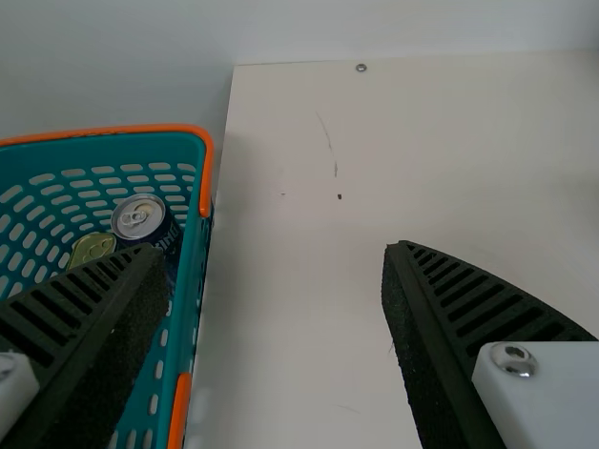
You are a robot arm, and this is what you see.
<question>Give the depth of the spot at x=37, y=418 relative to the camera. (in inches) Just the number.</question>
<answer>2.5</answer>
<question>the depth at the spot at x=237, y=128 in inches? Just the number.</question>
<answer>17.4</answer>
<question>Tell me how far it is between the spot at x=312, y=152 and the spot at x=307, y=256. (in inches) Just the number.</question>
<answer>5.1</answer>
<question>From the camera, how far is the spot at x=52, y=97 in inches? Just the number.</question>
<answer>21.4</answer>
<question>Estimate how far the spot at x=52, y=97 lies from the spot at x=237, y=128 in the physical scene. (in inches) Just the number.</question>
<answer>12.5</answer>
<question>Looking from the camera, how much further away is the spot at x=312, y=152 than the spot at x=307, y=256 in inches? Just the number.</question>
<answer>2.6</answer>
